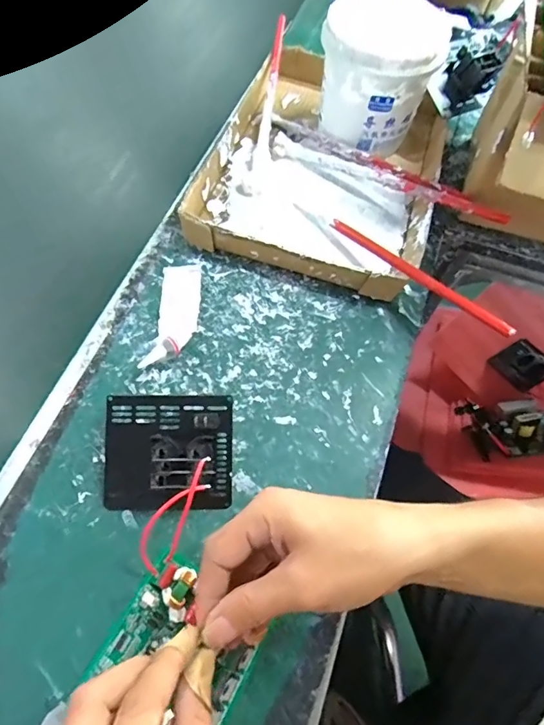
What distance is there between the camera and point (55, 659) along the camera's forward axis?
0.981 feet

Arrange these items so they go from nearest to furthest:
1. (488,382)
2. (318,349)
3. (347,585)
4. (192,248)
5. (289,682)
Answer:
1. (347,585)
2. (289,682)
3. (318,349)
4. (192,248)
5. (488,382)

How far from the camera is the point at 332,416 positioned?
0.38m

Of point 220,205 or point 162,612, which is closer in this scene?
point 162,612

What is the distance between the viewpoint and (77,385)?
1.267 ft

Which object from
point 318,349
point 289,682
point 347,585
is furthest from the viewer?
point 318,349

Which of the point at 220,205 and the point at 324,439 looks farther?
the point at 220,205

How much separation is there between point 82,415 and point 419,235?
1.197ft

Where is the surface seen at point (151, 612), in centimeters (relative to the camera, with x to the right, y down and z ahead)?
(-8.5, 17.6, 30.9)

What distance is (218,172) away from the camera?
49.3cm

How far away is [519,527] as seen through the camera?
0.25 metres

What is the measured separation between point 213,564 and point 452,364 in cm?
78.5

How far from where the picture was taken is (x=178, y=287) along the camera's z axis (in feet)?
1.40

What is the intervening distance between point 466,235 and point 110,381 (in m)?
0.40

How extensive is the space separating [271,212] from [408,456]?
0.58 metres

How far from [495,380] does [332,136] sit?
24.09 inches

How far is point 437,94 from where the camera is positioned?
0.53 meters

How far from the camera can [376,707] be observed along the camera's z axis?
0.79 m

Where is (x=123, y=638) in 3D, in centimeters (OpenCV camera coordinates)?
(-10.2, 19.0, 30.2)

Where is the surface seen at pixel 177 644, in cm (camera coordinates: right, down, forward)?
(-4.7, 14.1, 21.9)

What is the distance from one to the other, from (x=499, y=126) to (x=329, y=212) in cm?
17.5

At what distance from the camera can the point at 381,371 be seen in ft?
1.32

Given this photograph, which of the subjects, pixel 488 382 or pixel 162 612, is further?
pixel 488 382
